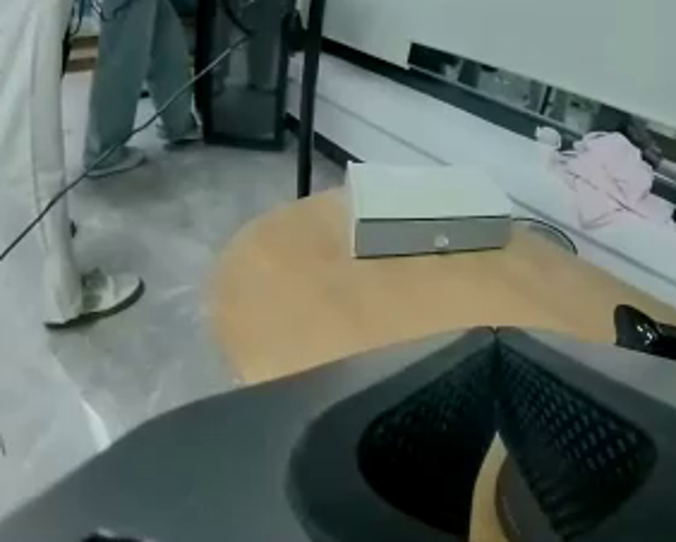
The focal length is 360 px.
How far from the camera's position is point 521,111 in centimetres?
115.3

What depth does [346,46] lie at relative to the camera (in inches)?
67.56

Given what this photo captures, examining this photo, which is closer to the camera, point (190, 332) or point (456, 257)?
point (456, 257)

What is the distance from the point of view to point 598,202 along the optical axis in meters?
0.785

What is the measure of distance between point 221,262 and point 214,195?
41.21 inches

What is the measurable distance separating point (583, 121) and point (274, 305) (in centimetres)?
116.0

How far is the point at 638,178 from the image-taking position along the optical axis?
767mm

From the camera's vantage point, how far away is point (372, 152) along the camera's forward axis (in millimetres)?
1462

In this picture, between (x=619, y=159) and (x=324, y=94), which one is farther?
(x=324, y=94)

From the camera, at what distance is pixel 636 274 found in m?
0.792

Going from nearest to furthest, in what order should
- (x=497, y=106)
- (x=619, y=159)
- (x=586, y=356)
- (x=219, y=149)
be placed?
(x=586, y=356), (x=619, y=159), (x=497, y=106), (x=219, y=149)

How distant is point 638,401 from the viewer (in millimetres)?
55

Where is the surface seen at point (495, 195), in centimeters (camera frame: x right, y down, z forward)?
(24.4, -11.4, 53.3)

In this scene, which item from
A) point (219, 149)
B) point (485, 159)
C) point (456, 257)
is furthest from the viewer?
point (219, 149)

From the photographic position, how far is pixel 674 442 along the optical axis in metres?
0.046

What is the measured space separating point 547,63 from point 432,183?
0.763 metres

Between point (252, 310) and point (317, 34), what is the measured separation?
0.665 metres

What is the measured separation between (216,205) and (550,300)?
125.5 cm

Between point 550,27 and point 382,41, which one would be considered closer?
point 550,27

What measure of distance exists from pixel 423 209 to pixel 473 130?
2.799 ft

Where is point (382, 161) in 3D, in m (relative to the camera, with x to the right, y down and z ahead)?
(0.161, -0.432, 1.436)

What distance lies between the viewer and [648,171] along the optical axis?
2.570ft

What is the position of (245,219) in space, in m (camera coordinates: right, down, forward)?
(-0.333, -0.174, 1.382)
